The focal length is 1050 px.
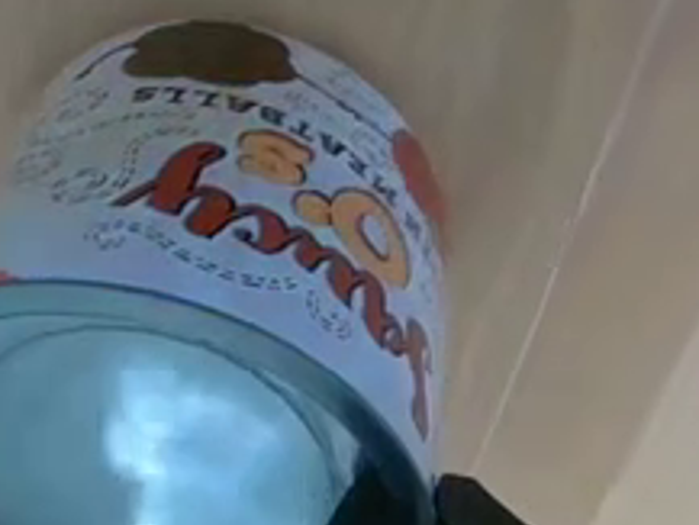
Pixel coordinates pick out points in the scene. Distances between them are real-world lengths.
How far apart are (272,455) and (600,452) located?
118 mm

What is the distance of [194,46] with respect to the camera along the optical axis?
0.420 feet

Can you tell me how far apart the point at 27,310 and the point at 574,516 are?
0.168 m

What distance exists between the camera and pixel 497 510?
9.7 centimetres

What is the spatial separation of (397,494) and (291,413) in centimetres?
2.4

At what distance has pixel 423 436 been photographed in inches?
4.00

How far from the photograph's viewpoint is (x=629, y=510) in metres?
0.229

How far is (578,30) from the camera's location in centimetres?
13.3

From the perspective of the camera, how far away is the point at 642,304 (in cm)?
20.2

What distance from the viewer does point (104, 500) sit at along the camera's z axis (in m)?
0.126

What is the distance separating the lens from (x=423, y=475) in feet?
0.324

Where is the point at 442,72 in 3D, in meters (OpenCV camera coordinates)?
(0.012, -0.024, 0.137)

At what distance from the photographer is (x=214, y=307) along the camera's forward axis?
9.2cm

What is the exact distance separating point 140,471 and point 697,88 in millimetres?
114

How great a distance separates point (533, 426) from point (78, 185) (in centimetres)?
13.9

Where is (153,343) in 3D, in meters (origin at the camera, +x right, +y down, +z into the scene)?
(-0.023, 0.010, 0.120)

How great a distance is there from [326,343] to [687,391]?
0.136 m

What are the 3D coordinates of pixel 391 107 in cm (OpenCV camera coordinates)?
(0.5, -2.0, 13.7)
